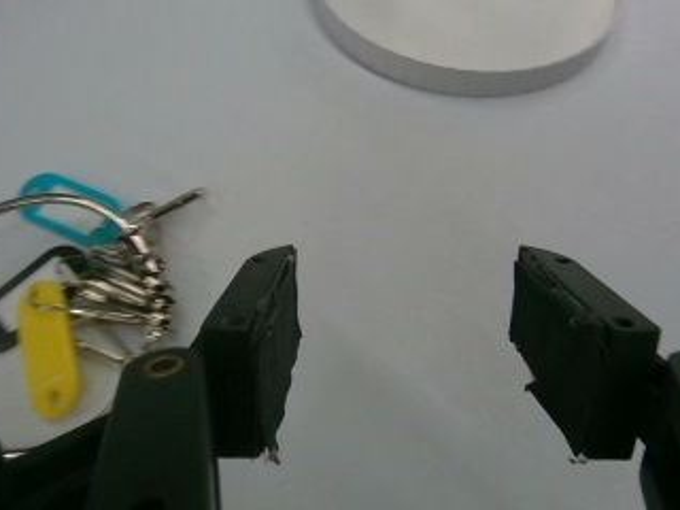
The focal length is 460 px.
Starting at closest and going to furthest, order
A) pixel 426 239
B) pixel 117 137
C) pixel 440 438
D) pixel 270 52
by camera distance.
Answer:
pixel 440 438
pixel 426 239
pixel 117 137
pixel 270 52

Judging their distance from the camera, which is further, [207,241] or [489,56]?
[489,56]

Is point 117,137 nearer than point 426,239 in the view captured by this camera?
No

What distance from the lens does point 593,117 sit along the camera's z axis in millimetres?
215

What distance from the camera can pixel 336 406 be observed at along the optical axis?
160mm

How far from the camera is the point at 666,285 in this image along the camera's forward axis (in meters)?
0.176

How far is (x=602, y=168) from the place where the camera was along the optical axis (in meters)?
0.202

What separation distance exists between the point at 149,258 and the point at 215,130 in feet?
0.251

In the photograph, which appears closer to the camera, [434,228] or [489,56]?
[434,228]

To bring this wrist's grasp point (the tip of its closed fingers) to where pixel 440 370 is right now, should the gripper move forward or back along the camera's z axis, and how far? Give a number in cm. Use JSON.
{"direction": "forward", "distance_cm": 5.3}

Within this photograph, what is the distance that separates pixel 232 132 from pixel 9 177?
9.7cm

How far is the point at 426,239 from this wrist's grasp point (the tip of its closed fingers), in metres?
0.081

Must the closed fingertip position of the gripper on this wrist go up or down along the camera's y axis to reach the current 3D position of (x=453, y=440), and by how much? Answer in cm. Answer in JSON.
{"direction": "down", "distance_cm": 5.6}

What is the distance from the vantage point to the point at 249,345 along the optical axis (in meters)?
0.071

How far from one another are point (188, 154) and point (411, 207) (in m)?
0.102

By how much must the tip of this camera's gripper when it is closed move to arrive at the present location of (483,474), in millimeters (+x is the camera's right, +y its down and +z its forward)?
(32, 66, 37)

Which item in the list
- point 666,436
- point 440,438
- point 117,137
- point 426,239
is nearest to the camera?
point 666,436

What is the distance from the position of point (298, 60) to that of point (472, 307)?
0.499 ft

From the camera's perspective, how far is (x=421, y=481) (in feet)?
0.488

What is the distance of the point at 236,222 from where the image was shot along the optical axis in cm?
19.5

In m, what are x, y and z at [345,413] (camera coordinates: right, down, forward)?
(0.002, 0.054, 0.159)

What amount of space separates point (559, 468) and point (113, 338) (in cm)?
15.7

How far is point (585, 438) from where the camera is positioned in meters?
0.072

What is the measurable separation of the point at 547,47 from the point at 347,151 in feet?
0.370

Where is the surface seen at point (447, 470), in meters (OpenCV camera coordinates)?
(0.036, 0.071, 0.150)

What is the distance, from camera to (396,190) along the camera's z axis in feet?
0.654

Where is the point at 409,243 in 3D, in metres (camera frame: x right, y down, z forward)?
(0.028, -0.005, 0.188)
